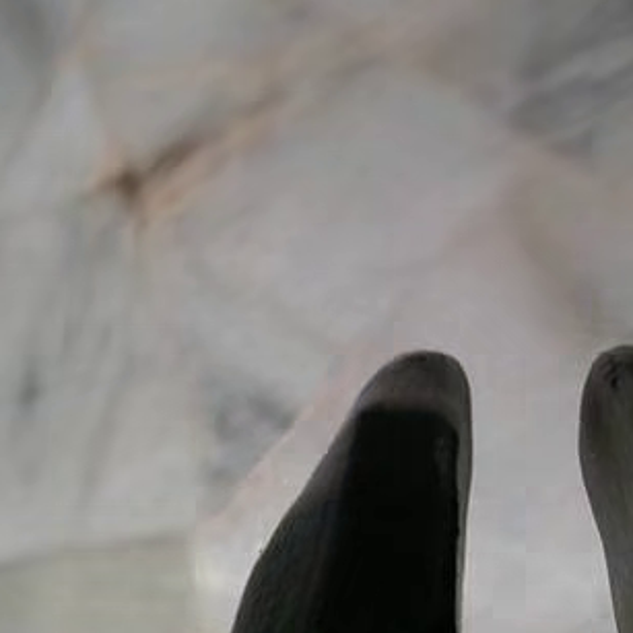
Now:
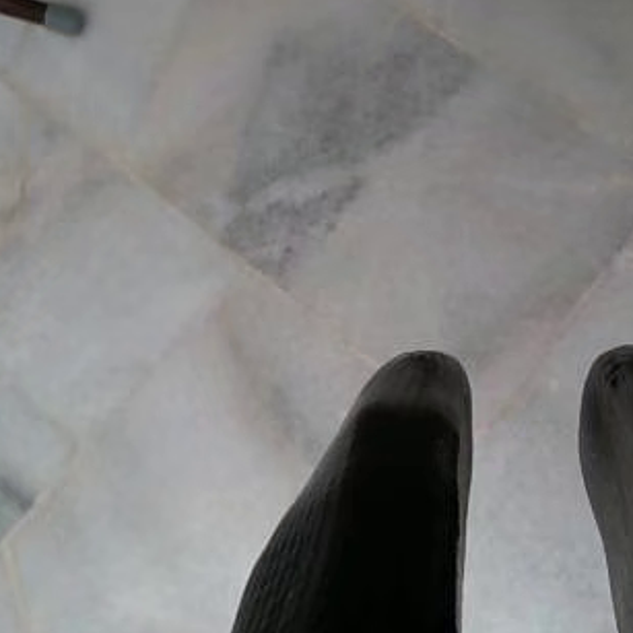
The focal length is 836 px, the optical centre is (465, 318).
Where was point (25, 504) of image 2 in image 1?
[285, 422]
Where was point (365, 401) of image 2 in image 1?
on the gripper
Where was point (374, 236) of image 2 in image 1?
out of view
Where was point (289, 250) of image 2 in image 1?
[592, 131]
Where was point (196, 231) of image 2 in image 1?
[479, 116]
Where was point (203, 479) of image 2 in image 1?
[496, 385]
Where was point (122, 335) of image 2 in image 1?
[395, 233]
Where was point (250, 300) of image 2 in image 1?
[547, 187]
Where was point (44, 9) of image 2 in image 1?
out of view
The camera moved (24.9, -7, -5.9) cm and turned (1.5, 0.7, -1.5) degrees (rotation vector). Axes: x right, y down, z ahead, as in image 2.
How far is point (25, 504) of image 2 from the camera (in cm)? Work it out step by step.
In image 1: (285, 422)
Lens distortion: small
With the camera's turn undone = (285, 422) rotated by (-1.5, -0.7, 1.5) degrees = (271, 440)
Shift in x = 271 - 25 = 246 px
Pixels from centre = 271 - 465 = -194 px
Depth = (focal length · move right - pixels from centre · move ahead) / shift = (836 · 24.9 - (-194) · (-5.9)) / 246 = (20816.4 - 1144.6) / 246 = 19671.8 / 246 = 80.0 cm
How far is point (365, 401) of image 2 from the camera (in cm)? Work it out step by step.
In image 1: it moves with the camera, so can't triangulate
Depth by eye ≈ 9.7 cm
